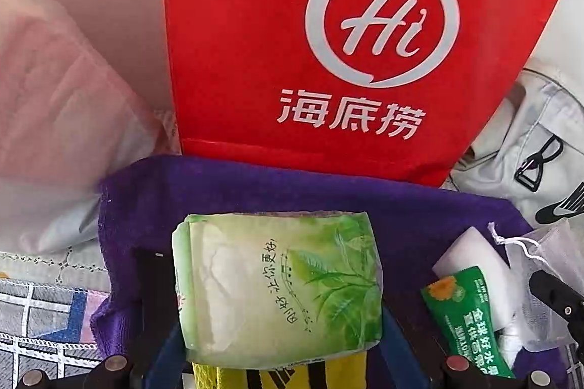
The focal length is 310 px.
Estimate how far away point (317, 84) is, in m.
0.165
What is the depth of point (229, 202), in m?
0.211
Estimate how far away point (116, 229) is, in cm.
16.3
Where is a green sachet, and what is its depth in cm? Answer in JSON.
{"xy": [457, 299], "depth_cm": 20.0}
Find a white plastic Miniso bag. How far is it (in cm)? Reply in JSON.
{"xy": [23, 161], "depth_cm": 10.8}
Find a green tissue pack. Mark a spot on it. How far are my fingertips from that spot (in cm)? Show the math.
Where the fingertips would meet: pixel (285, 302), depth ≈ 13.1 cm
Green tissue pack: pixel (286, 288), depth ≈ 10.3 cm
Ahead = object depth - fingertip depth = 10.3 - 13.1 = -2.8 cm
Right of the fingertips ≈ 0.0 cm
Down from the fingertips ≈ -1.2 cm
Distance = √(ahead² + right² + down²) = √((-2.8)² + 0.0² + (-1.2)²) = 3.0 cm
